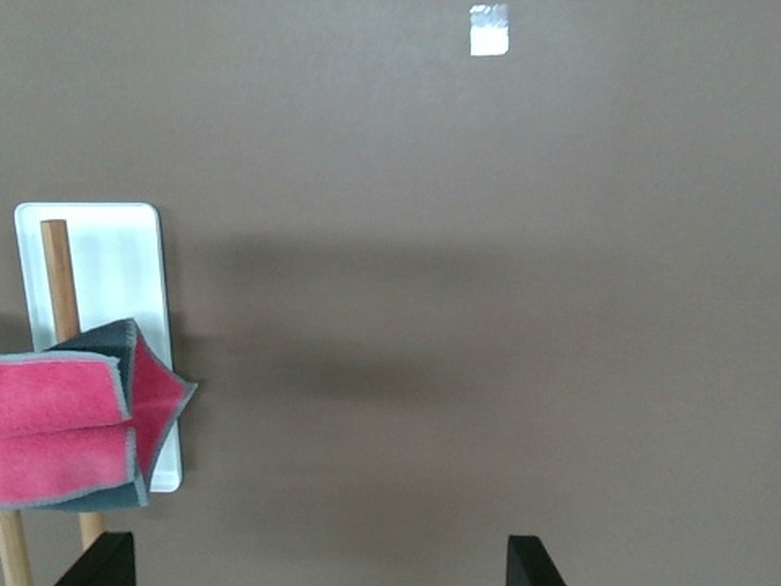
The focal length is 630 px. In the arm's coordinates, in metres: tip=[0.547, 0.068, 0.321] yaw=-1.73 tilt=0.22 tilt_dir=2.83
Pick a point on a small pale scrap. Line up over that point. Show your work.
Small pale scrap: at (491, 18)
Where the gripper would land: (363, 262)
Offset right in the image ≈ 0.089 m
Offset up in the image ≈ 0.169 m
Image right, in the arm's axes = (cos(yaw), sin(yaw)) = (cos(-1.73), sin(-1.73)) = (-0.159, -0.987)
Image up, in the arm's axes = (-sin(yaw), cos(yaw)) = (0.987, -0.159)
Move = offset right × image right + offset up × image up = 0.089 × (-0.159, -0.987) + 0.169 × (0.987, -0.159) = (0.153, -0.115) m
Goal = tip + move = (0.547, 0.068) + (0.153, -0.115) = (0.700, -0.047) m
Length of the move = √(0.153² + (-0.115)²) = 0.191 m
Lined up to begin with (within 0.02 m)? 0.191 ≥ 0.02, so no
